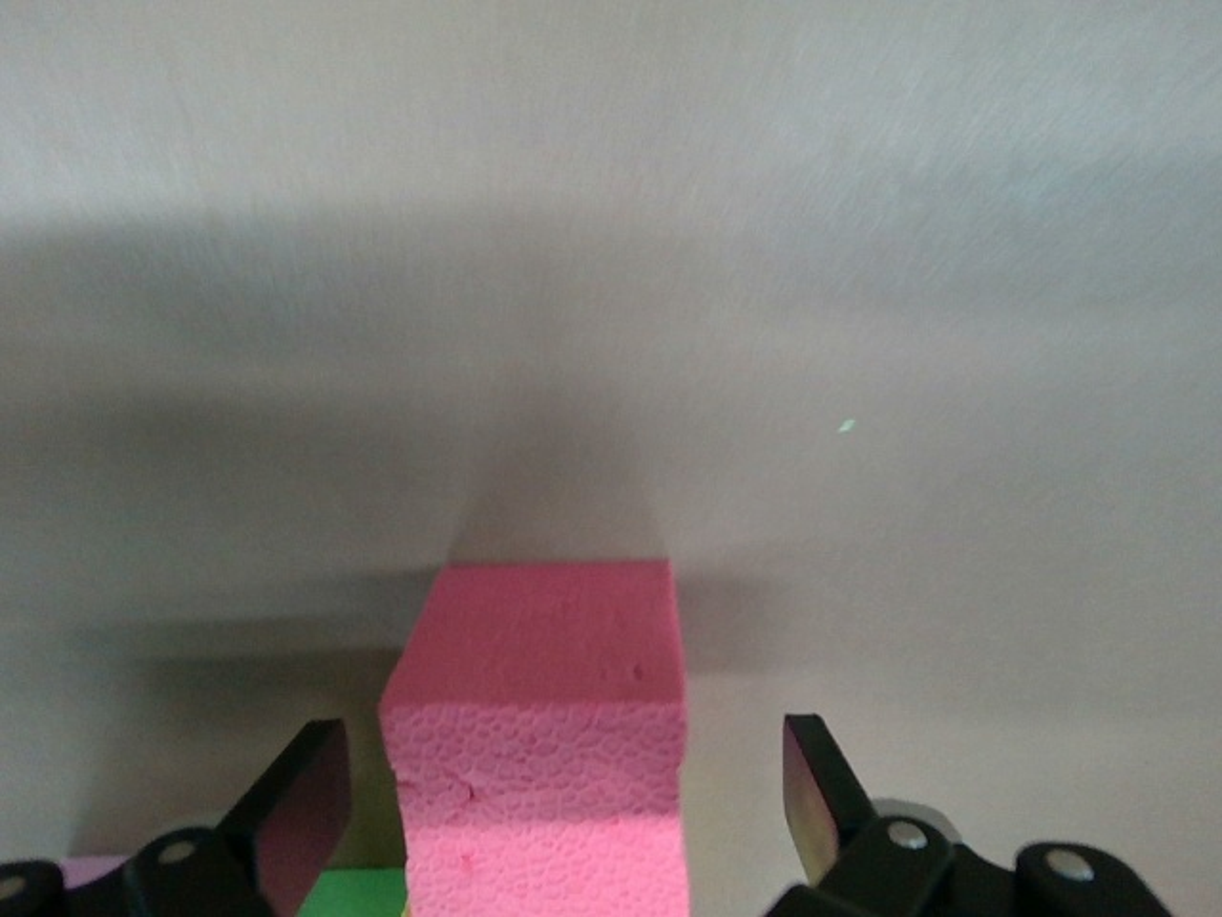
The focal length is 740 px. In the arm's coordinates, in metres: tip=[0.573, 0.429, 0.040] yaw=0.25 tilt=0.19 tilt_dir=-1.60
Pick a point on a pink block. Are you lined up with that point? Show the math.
Pink block: at (545, 728)
Where the gripper would land: (567, 730)
Error right in the picture ≈ -0.002 m
Error up in the picture ≈ 0.018 m
Picture right, in the arm's axes = (cos(yaw), sin(yaw)) = (cos(0.25), sin(0.25)) = (0.969, 0.247)
Picture up, in the arm's axes = (-sin(yaw), cos(yaw)) = (-0.247, 0.969)
Move = error right × picture right + error up × picture up = -0.002 × (0.969, 0.247) + 0.018 × (-0.247, 0.969) = (-0.006, 0.017) m
Target = tip + move = (0.573, 0.429) + (-0.006, 0.017) = (0.567, 0.446) m
Length of the move = √((-0.006)² + 0.017²) = 0.018 m
Lined up (within 0.02 m)? 0.018 < 0.02, so yes
